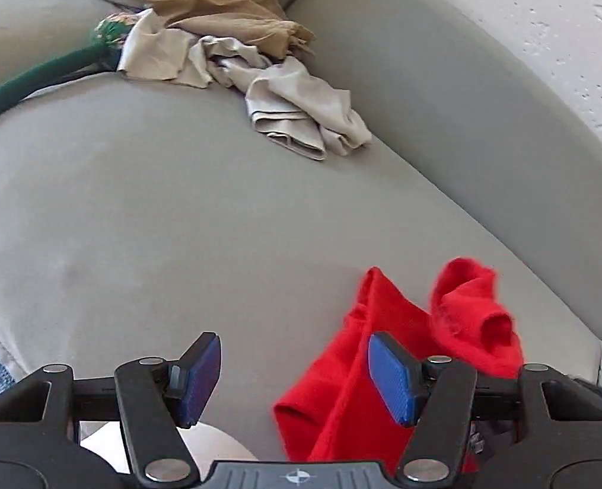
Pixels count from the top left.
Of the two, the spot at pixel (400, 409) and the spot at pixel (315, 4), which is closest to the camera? the spot at pixel (400, 409)
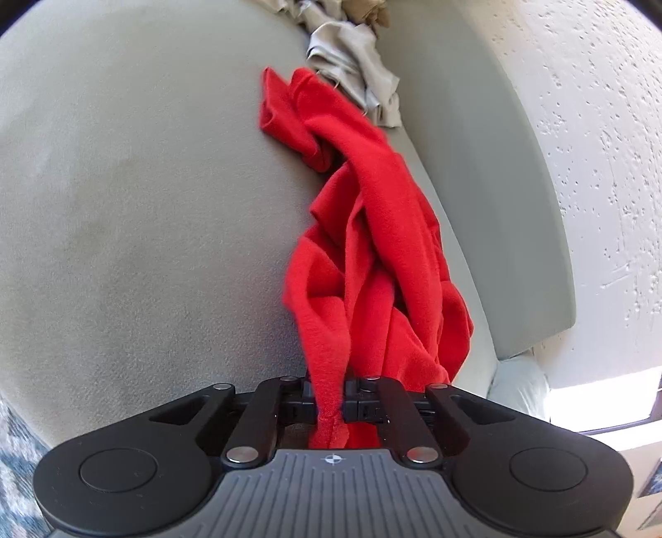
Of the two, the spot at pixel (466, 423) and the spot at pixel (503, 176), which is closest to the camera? the spot at pixel (466, 423)
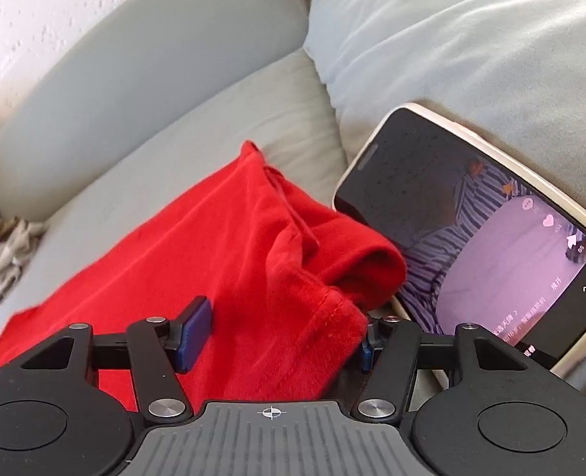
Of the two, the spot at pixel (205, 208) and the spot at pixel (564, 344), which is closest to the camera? the spot at pixel (564, 344)
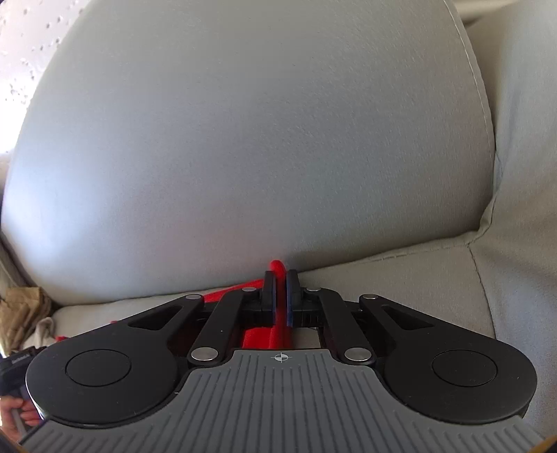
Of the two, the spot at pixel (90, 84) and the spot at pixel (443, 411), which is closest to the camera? the spot at pixel (443, 411)
